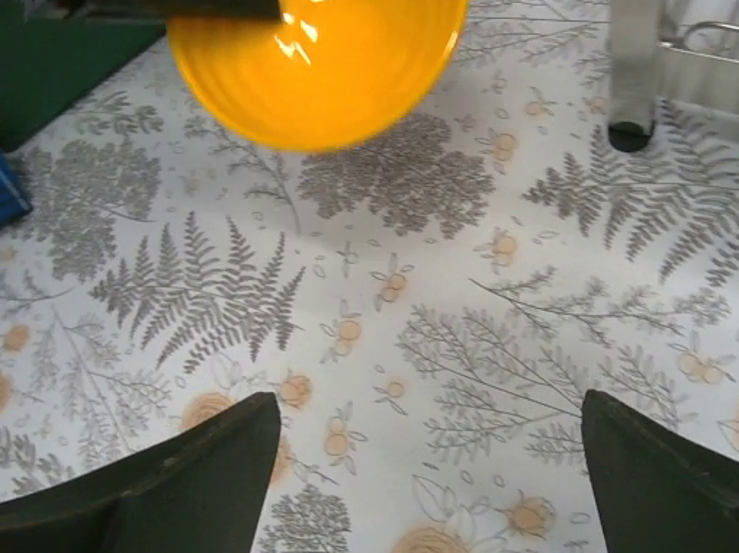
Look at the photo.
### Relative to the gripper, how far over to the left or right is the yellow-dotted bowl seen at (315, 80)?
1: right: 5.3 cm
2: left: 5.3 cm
2: left: 5.3 cm

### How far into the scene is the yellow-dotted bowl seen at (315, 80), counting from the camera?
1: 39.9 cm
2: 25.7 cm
2: 25.7 cm

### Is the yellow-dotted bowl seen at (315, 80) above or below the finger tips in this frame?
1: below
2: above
2: above

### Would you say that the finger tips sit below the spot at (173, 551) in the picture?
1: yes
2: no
2: no

